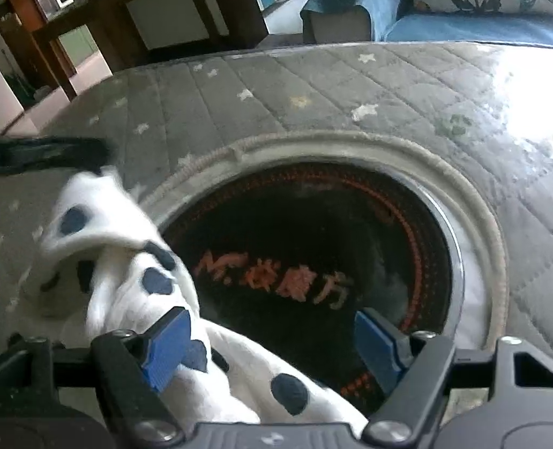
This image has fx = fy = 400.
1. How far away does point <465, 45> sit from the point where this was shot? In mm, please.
388 millimetres
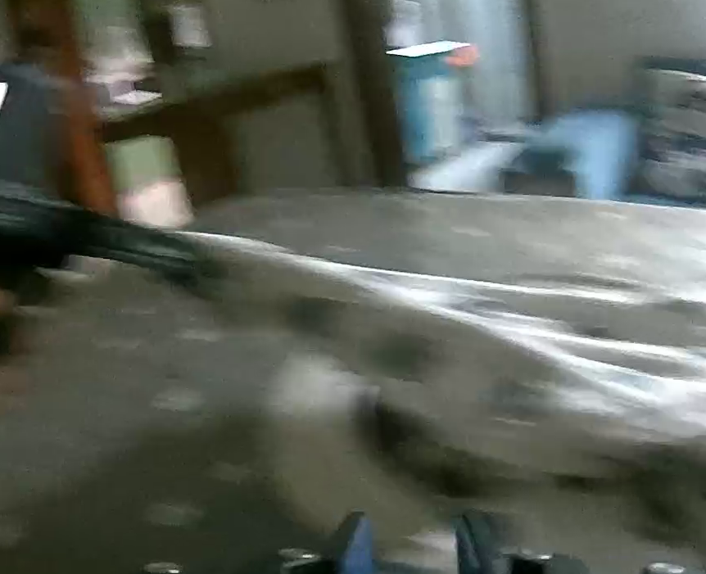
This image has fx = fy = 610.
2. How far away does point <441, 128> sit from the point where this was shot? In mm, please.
3530 millimetres
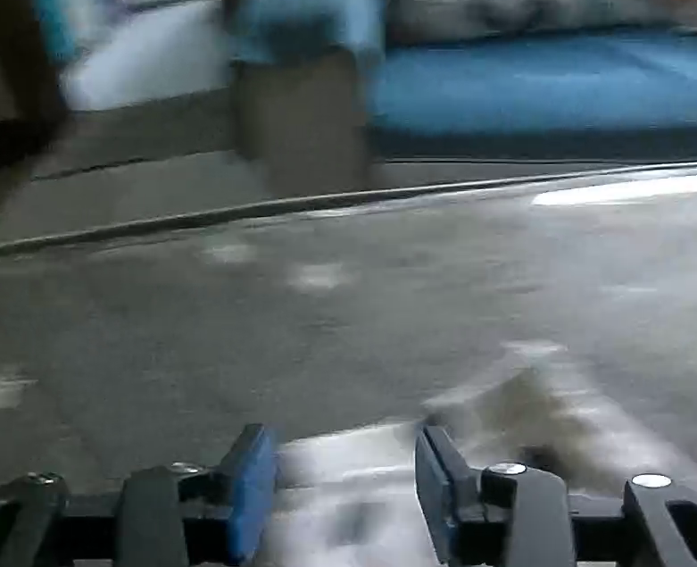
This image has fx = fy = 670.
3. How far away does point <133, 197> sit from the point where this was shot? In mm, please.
1716 millimetres
